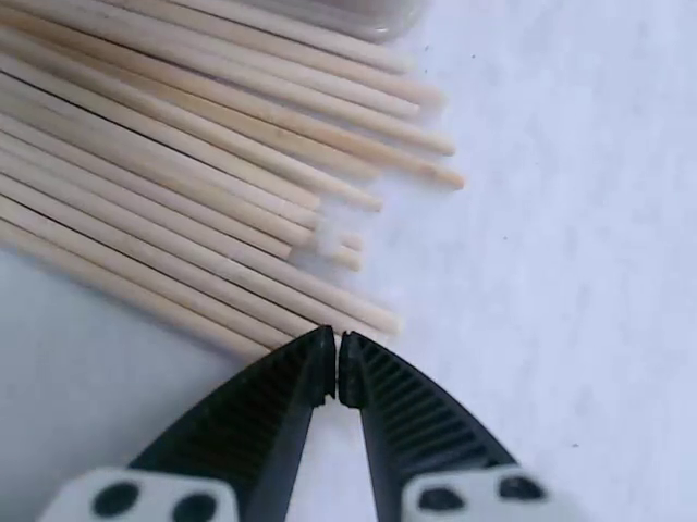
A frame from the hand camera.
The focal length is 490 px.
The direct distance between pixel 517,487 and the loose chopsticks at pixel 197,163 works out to 12.0 cm.
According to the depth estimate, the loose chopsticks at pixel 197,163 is 14.7 cm from the camera.
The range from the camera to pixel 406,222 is 15.1 cm.
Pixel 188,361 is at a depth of 14.2 cm.
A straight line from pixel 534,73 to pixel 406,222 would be 6.5 cm long.
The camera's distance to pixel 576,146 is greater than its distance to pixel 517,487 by 8.1 cm.
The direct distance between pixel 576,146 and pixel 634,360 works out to 7.0 cm.
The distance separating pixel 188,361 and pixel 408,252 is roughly 7.2 cm.
